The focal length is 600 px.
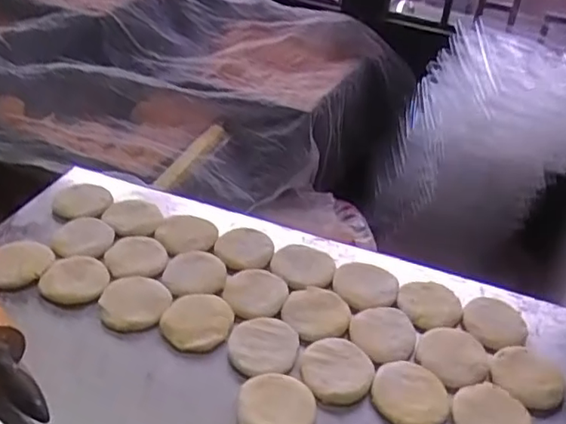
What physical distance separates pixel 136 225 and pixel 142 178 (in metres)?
0.15

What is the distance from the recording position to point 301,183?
119.0 cm

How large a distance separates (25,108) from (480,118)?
0.84 m

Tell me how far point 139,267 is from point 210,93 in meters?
0.47

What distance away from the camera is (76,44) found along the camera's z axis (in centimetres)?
120.2

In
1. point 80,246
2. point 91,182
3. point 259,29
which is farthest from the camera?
point 259,29

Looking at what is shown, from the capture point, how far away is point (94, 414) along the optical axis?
0.62 meters

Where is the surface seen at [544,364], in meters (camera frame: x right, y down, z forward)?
(0.313, 0.183, 0.713)

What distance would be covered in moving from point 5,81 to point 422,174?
81.6 centimetres

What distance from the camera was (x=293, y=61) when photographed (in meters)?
1.29

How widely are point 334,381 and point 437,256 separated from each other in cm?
73.7

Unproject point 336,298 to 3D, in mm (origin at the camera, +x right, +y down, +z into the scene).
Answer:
(70, 112, 770)

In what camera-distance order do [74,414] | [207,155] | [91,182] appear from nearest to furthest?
[74,414]
[91,182]
[207,155]

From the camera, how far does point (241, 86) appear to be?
3.912 feet

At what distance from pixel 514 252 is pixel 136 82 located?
3.161 feet

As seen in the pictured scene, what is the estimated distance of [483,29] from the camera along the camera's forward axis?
3.900 ft

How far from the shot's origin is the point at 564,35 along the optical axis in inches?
47.62

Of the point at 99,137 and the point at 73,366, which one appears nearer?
the point at 73,366

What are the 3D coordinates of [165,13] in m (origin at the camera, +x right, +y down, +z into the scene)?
(-0.263, -0.445, 1.336)

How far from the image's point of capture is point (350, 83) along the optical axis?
1.28 meters

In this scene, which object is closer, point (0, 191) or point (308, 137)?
point (308, 137)

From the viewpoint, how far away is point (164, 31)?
132.1 cm

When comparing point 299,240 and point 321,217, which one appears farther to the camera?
point 321,217
